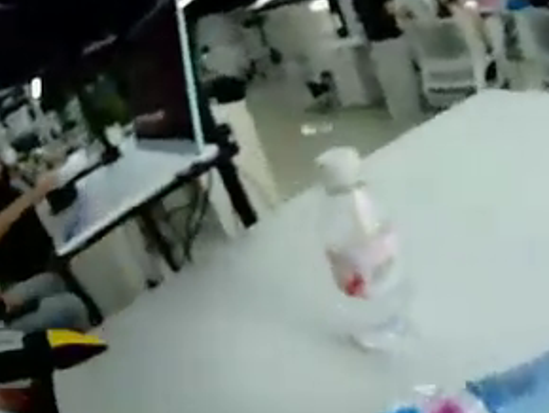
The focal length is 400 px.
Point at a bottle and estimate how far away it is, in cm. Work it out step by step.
Position in the image: (360, 237)
Endpoints: (328, 259), (396, 237)
Apparent size = √((396 − 328)² + (259 − 237)²) = 71 px
Real size ≈ 5.6 cm
Distance from the camera = focal length × real size ÷ apparent size = 400 × 5.6 ÷ 71 = 31.5 cm
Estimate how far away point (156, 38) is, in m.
0.535
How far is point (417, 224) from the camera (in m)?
0.500
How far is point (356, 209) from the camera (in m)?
0.286
